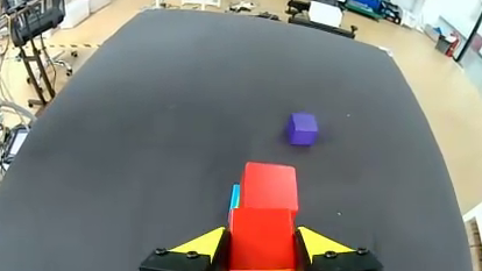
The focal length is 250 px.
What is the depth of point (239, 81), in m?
0.382
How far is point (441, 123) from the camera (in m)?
1.810
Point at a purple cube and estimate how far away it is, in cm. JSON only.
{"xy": [303, 123], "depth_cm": 30.4}
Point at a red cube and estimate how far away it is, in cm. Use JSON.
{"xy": [261, 230], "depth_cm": 10.2}
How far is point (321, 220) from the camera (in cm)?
25.6
